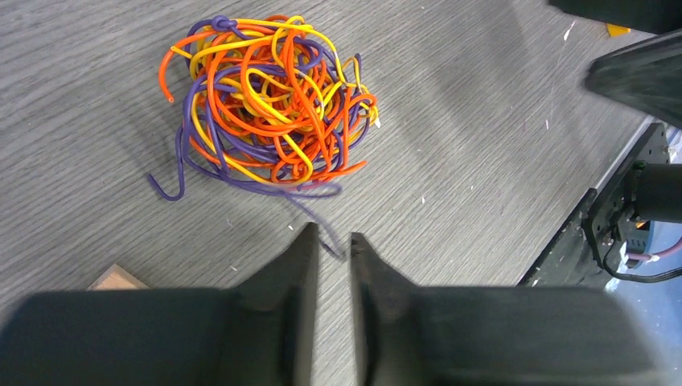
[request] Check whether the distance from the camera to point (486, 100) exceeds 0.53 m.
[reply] No
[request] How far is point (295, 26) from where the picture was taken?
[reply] About 0.131 m
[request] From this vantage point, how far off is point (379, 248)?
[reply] About 0.215 m
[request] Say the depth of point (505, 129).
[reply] About 0.273 m
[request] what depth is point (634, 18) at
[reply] About 0.209 m
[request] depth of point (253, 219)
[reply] About 0.173 m
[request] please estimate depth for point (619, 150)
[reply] About 0.385 m
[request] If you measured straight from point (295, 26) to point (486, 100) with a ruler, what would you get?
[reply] About 0.179 m
